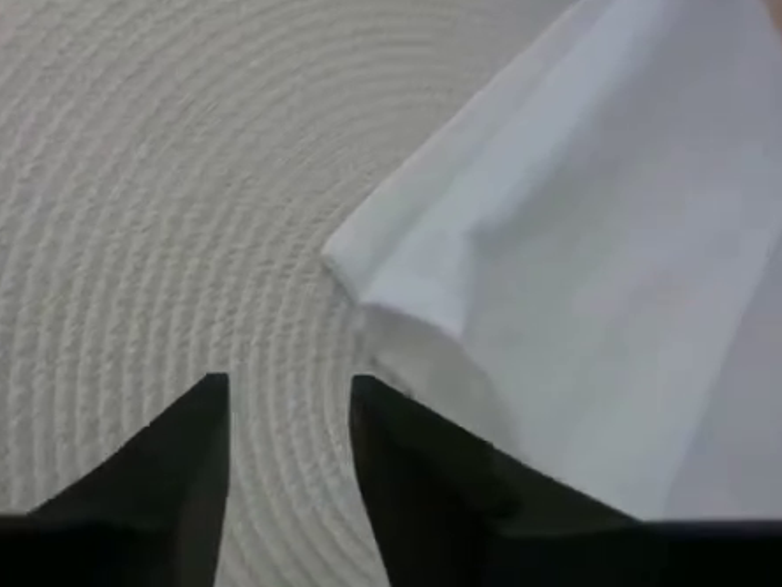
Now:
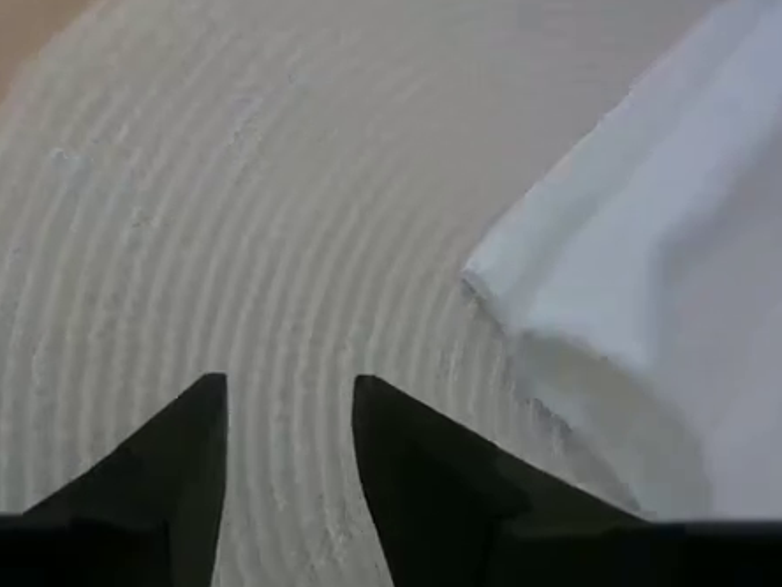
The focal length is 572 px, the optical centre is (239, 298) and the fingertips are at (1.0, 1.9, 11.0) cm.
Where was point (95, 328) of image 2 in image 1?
out of view
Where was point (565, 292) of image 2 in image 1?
[406, 271]
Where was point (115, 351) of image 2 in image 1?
out of view
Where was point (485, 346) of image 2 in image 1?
[340, 320]
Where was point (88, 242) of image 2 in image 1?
out of view
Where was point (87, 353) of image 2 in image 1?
out of view
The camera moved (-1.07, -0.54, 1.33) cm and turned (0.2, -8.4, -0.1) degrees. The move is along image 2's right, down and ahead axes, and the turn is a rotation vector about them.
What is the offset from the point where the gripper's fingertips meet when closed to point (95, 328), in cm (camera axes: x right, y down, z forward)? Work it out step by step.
Match in image 1: out of view, so can't triangulate
Depth ≈ 13.2 cm
Right of the camera = (x − centre x) × depth ÷ focal length = (95 − 239) × 13.2 ÷ 572 = -3.3 cm
Down from the camera = (y − centre y) × depth ÷ focal length = (328 − 298) × 13.2 ÷ 572 = 0.7 cm
From the fingertips = (right, down, depth) − fingertips = (-3.3, 0.7, 13.2) − (1.0, 1.9, 11.0) = (-4.3, -1.2, 2.2) cm
Between the fingers? no
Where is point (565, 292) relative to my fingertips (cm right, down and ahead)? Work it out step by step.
Match in image 1: (406, 271)
Lens distortion: small
With the camera's turn undone = (406, 271) rotated by (-0.2, 8.4, 0.1) degrees = (502, 272)
Disparity in x = 502 − 565 = -63 px
Pixels from centre = 502 − 239 = 263 px
Depth = (focal length × move right − pixels from centre × move ahead) ÷ disparity = (572 × (-1.07) − 263 × 1.33) ÷ (-63) = (-612.04 − 349.79) ÷ (-63) = -961.83 ÷ (-63) = 15.3 cm
Right of the camera = (x − centre x) × depth ÷ focal length = (565 − 239) × 15.3 ÷ 572 = 8.7 cm
Down from the camera = (y − centre y) × depth ÷ focal length = (292 − 298) × 15.3 ÷ 572 = -0.2 cm
From the fingertips = (right, down, depth) − fingertips = (8.7, -0.2, 15.3) − (1.0, 1.9, 11.0) = (7.7, -2.1, 4.3) cm
Between the fingers? no
